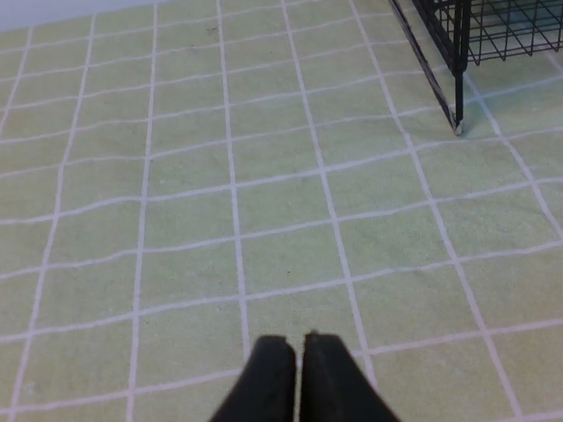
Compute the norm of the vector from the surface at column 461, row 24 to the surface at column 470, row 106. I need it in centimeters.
approx 6.9 cm
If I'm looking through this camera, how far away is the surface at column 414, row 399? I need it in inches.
Its depth is about 10.5 in.
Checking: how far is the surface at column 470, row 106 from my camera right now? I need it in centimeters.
That's 40.3 cm.
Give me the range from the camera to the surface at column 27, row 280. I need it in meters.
The surface at column 27, row 280 sits about 0.344 m away.
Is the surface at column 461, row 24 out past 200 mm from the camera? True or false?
true
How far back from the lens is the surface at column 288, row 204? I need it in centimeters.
Looks like 36.0 cm.
